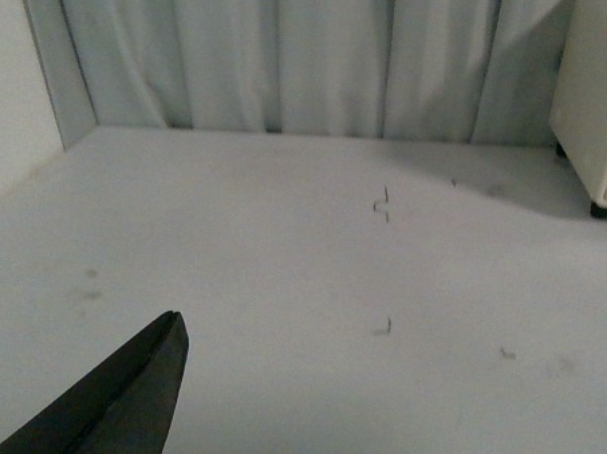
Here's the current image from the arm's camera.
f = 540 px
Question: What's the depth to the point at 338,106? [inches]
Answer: 26.7

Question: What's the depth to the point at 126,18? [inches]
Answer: 25.2

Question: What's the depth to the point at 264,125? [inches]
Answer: 27.8

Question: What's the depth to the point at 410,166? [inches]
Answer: 25.8

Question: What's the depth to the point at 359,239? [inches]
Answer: 21.3

